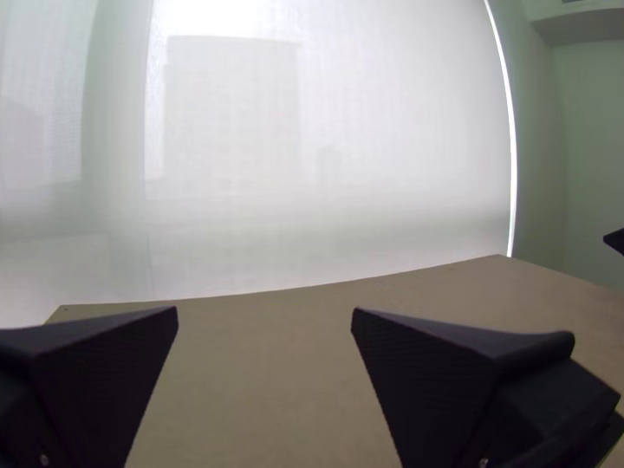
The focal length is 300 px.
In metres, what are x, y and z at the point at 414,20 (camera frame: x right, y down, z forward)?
(0.344, -0.644, 0.706)

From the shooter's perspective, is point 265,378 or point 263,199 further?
point 263,199

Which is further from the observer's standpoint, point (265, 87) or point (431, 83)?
point (431, 83)

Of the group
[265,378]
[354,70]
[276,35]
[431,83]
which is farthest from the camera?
[431,83]

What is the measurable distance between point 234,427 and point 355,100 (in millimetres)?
680

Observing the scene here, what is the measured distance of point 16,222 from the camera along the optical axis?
1.238 ft

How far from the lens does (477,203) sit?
91.4 cm

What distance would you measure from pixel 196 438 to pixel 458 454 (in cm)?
23.8

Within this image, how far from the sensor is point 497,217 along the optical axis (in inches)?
38.93

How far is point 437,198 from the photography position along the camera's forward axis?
2.685ft

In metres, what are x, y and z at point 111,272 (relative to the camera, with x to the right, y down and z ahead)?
(-0.391, 0.076, 0.489)

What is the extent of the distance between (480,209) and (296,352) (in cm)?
86.6

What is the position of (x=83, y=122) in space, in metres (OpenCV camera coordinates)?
(-0.425, -0.221, 0.418)

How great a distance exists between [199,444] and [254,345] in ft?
0.600

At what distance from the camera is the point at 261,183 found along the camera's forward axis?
59.6cm

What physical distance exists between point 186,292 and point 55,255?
294mm

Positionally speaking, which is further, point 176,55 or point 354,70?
point 354,70

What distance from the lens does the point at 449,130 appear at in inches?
31.77

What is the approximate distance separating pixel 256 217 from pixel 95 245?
336 mm

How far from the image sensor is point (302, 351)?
0.365 metres

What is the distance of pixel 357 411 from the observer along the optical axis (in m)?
0.252

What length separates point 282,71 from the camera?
0.574 metres

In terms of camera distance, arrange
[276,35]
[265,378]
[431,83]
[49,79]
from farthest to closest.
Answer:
[431,83] → [276,35] → [49,79] → [265,378]
